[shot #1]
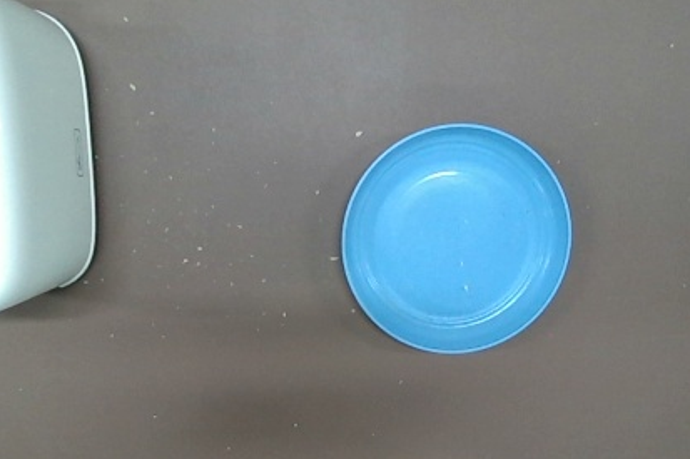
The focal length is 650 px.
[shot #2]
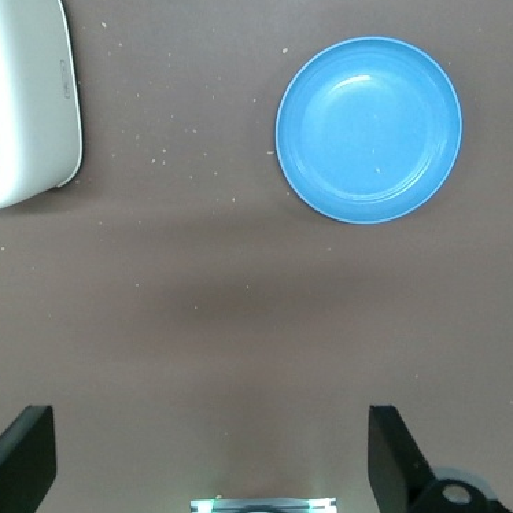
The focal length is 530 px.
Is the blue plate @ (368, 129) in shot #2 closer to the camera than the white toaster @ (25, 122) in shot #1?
Nope.
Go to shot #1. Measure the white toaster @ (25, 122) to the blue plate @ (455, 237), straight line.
352 millimetres.
